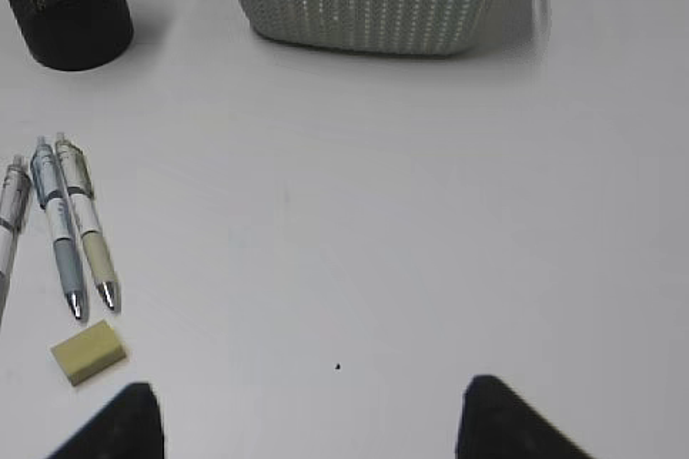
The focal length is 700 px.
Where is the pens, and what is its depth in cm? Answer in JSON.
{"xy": [60, 234], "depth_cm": 39.2}
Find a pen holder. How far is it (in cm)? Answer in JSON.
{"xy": [70, 17], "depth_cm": 44.9}
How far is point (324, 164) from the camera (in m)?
0.427
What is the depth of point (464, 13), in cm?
44.6
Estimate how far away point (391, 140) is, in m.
0.438
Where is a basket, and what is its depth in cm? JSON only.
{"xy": [363, 9], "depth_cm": 45.0}
